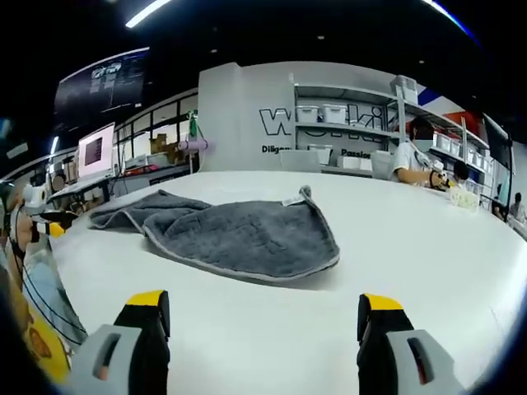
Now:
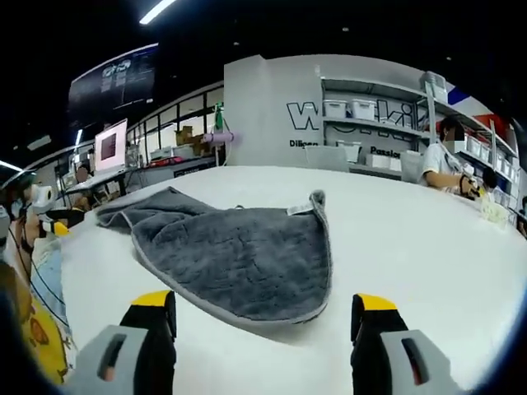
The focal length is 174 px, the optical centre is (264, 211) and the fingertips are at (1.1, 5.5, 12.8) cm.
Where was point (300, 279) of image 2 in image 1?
[310, 248]
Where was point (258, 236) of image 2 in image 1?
[266, 221]
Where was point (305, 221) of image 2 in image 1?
[300, 210]
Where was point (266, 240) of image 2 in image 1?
[273, 224]
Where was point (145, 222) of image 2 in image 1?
[156, 216]
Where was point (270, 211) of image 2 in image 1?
[268, 203]
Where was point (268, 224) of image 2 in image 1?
[270, 212]
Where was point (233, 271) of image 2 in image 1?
[255, 248]
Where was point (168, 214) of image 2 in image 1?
[174, 210]
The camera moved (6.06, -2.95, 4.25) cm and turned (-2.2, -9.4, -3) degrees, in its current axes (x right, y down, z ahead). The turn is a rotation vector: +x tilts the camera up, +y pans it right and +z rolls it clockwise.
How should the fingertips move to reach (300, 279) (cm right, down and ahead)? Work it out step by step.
Match in image 1: (310, 248)
Lens distortion: small
Without the rotation = (310, 248) rotated by (2.2, 9.4, 3) degrees = (340, 246)
Shift in x = 340 − 300 = 40 px
Pixels from centre = 340 − 264 = 76 px
Depth = (focal length × move right − pixels from centre × move ahead) ÷ shift = (174 × 6.06 − 76 × 4.25) ÷ 40 = (1054.44 − 323) ÷ 40 = 731.44 ÷ 40 = 18.3 cm
Right of the camera ≈ 4.0 cm
Down from the camera ≈ 7.6 cm
From the fingertips = (right, down, depth) − fingertips = (4.0, 7.6, 18.3) − (1.1, 5.5, 12.8) = (2.9, 2.1, 5.5) cm
Between the fingers? no
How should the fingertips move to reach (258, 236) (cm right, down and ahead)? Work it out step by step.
Match in image 1: (266, 221)
Lens distortion: small
Without the rotation = (266, 221) rotated by (2.2, 9.4, 3) degrees = (294, 215)
Shift in x = 294 − 258 = 36 px
Pixels from centre = 294 − 264 = 30 px
Depth = (focal length × move right − pixels from centre × move ahead) ÷ shift = (174 × 6.06 − 30 × 4.25) ÷ 36 = (1054.44 − 127.5) ÷ 36 = 926.94 ÷ 36 = 25.7 cm
Right of the camera = (x − centre x) × depth ÷ focal length = (258 − 264) × 25.7 ÷ 174 = -0.9 cm
Down from the camera = (y − centre y) × depth ÷ focal length = (236 − 211) × 25.7 ÷ 174 = 3.7 cm
From the fingertips = (right, down, depth) − fingertips = (-0.9, 3.7, 25.7) − (1.1, 5.5, 12.8) = (-2.0, -1.8, 12.9) cm
Between the fingers? no
